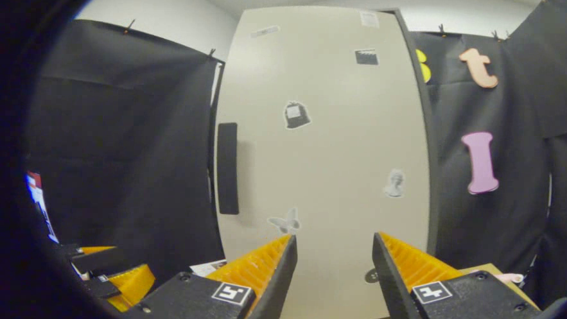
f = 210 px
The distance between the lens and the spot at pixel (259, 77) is 31.8 centimetres.
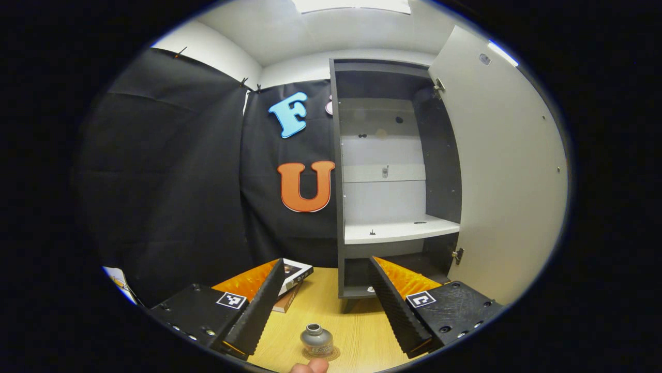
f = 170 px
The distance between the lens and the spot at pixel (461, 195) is 36.3 centimetres.
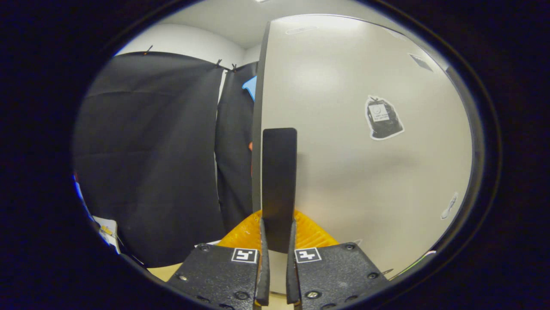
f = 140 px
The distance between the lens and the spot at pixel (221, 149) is 57.9 centimetres.
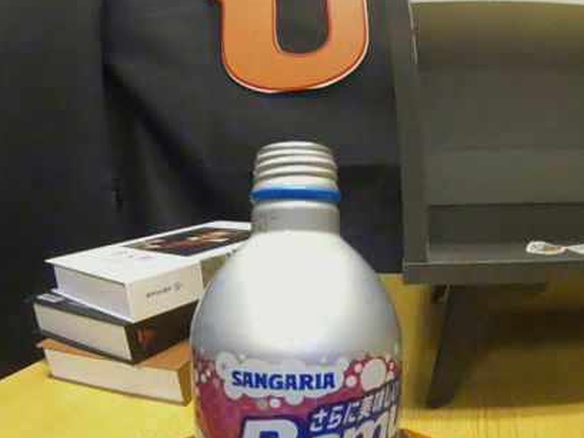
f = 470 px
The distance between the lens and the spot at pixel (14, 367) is 66.0 centimetres.
